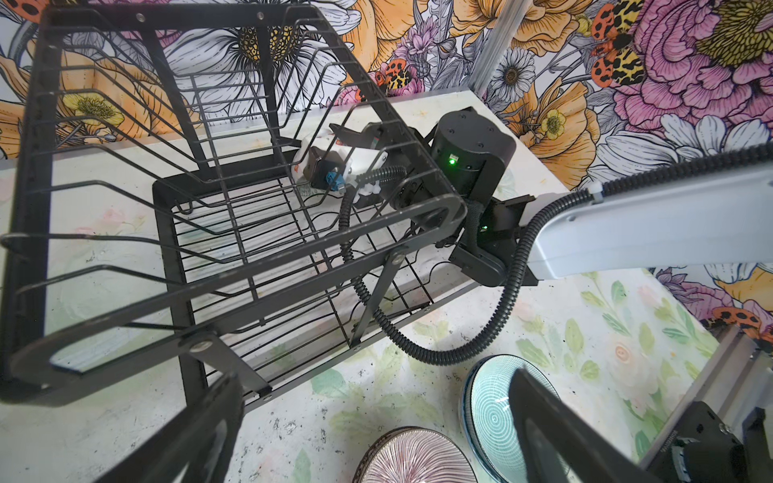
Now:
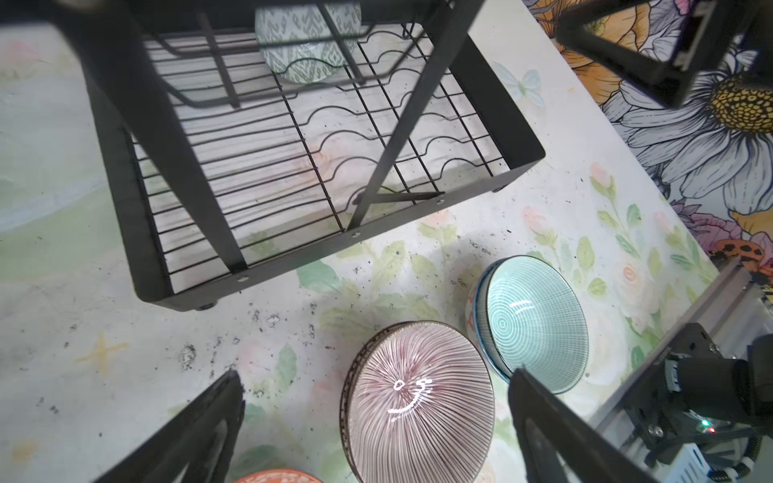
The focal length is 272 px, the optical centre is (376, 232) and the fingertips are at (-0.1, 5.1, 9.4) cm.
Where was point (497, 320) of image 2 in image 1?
[489, 415]
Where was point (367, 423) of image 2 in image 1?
out of view
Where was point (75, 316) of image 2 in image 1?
[135, 435]
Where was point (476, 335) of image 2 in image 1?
[466, 434]
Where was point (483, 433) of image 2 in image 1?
out of view
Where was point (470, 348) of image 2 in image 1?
[457, 451]
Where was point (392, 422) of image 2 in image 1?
out of view
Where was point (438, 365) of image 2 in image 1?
[433, 467]
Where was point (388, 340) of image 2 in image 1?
[387, 446]
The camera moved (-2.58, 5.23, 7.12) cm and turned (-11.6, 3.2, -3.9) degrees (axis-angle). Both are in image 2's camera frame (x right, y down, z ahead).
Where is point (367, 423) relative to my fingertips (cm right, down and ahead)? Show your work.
In image 1: out of view, so can't triangulate
Estimated depth ≈ 20.6 cm
Right of the camera ≈ -0.7 cm
Down from the camera ≈ 13.6 cm
From the fingertips = (right, down, depth) − fingertips = (-0.7, 13.6, 20.6) − (-0.1, 5.1, 9.4) = (-0.6, 8.5, 11.2) cm
If I closed now, would that point be between the fingertips? no
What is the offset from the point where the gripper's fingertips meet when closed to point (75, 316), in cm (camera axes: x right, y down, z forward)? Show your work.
In image 1: (135, 435)
Lens distortion: small
Without the rotation = (135, 435) rotated by (11.6, -3.2, 3.9) degrees = (126, 352)
Disparity in x = 126 − 75 = 51 px
Pixels from centre = 126 − 376 = -250 px
Depth = (focal length × move right − pixels from centre × move ahead) ÷ disparity = (272 × (-2.58) − (-250) × 7.12) ÷ 51 = (-701.76 − (-1780)) ÷ 51 = 1078.24 ÷ 51 = 21.1 cm
Right of the camera ≈ -23.5 cm
Down from the camera ≈ 6.2 cm
From the fingertips = (right, down, depth) − fingertips = (-23.5, 6.2, 21.1) − (-0.1, 5.1, 9.4) = (-23.4, 1.1, 11.7) cm
If I closed now, would that point be between the fingertips? no
